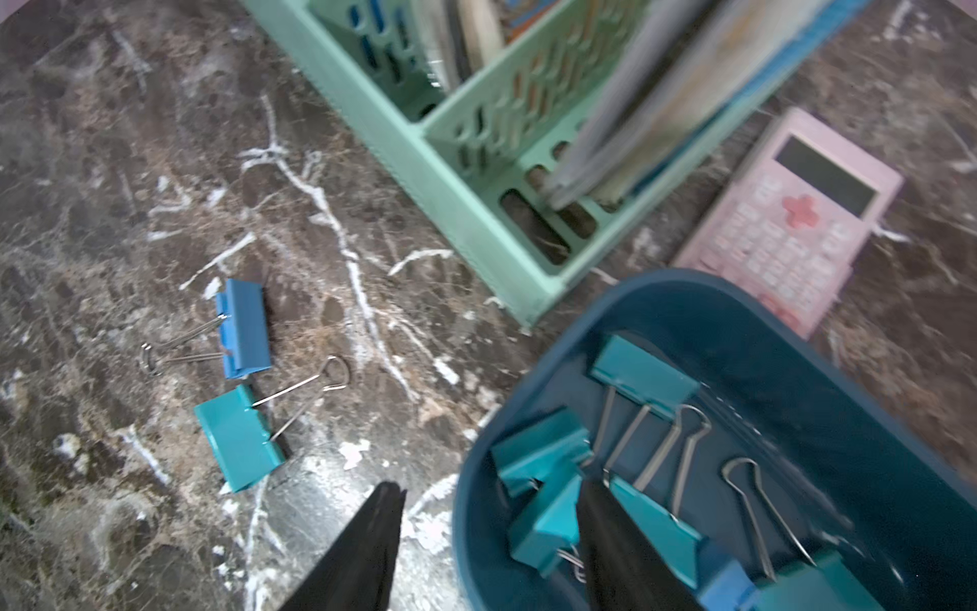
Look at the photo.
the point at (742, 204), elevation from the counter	1.7cm
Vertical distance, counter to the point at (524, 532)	2.3cm
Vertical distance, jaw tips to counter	10.9cm
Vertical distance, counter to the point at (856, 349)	0.0cm
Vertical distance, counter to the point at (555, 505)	2.5cm
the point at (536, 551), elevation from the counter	2.3cm
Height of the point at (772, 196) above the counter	1.6cm
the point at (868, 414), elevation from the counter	6.6cm
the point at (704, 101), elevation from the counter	10.2cm
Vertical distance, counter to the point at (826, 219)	1.5cm
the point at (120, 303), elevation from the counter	0.0cm
